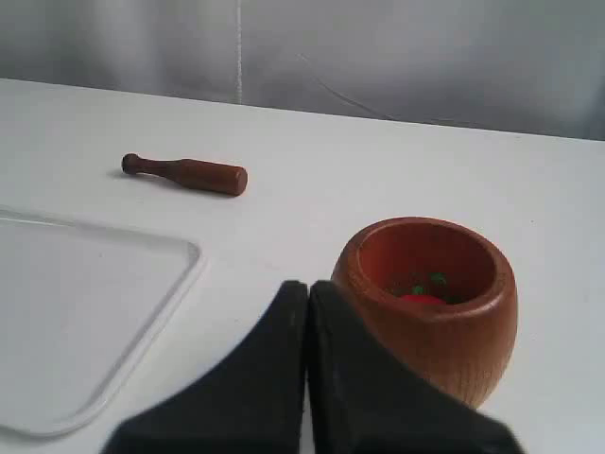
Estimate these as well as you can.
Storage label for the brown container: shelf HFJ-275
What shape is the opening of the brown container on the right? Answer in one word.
Round
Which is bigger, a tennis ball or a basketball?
A basketball is bigger than a tennis ball.
I'd like the distance from the camera to point column 482, row 227. [millimetres] No need to be exact.
roughly 471 millimeters
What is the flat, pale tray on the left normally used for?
Holding or carrying things
Guess how far the pestle @ column 185, row 173 is from the lens. [millimetres] No need to be exact.
roughly 513 millimeters
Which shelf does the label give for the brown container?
Shelf HFJ-275
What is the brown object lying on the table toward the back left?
A wooden pestle
